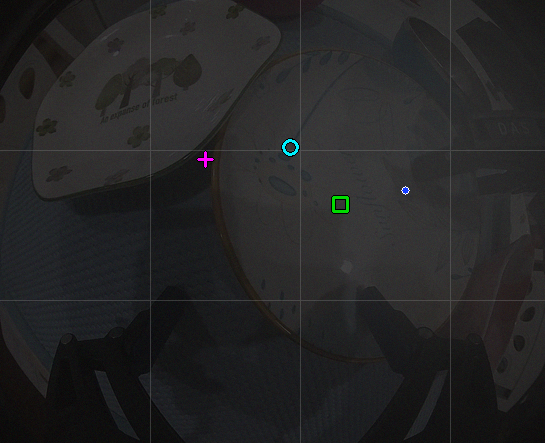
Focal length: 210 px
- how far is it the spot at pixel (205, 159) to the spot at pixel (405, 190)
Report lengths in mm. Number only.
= 110
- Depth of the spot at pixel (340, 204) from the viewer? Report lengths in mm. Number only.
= 96
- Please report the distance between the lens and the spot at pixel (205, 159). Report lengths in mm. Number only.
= 94
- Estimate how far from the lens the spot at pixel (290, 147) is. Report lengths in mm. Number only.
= 93
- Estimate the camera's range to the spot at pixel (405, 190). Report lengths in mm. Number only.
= 102
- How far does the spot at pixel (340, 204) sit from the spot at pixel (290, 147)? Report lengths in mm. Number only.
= 36
